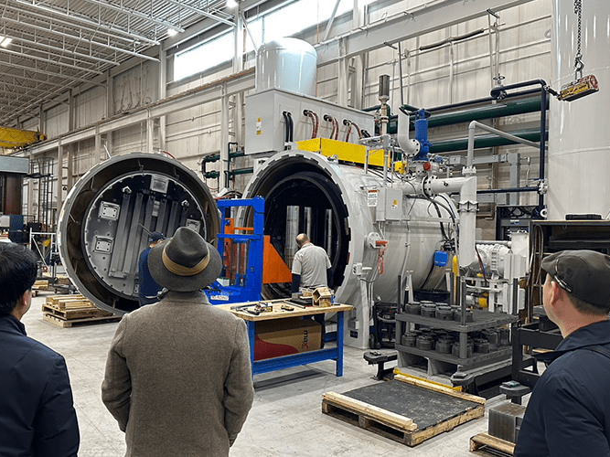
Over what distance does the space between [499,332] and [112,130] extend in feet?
46.6

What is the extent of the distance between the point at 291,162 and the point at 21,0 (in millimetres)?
8269

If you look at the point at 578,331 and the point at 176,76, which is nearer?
the point at 578,331

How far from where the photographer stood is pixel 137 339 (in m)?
1.68

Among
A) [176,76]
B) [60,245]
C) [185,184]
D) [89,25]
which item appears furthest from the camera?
[176,76]

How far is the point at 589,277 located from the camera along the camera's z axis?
1363 millimetres

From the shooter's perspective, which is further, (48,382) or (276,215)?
(276,215)

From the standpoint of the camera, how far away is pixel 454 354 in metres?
4.54

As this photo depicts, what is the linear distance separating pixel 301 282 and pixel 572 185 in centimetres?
314

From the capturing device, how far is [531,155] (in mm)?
8544

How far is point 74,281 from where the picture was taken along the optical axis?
19.1ft

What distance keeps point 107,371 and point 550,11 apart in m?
8.88

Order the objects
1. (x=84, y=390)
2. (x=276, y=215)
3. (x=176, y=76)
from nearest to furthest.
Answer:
(x=84, y=390) < (x=276, y=215) < (x=176, y=76)

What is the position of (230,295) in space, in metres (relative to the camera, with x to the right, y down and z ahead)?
(-0.84, 0.76, 5.94)

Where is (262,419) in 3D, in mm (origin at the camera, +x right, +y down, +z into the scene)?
(-316, 1403, 3831)

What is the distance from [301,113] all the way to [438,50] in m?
3.51

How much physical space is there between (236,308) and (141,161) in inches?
113

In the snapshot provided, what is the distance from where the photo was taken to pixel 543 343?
3.26 meters

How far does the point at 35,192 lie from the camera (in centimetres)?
2291

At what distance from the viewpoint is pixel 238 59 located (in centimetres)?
1295

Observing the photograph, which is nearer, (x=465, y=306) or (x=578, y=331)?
(x=578, y=331)

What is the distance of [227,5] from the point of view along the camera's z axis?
11.1m

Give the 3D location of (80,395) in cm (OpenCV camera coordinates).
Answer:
(-184, 137, 424)
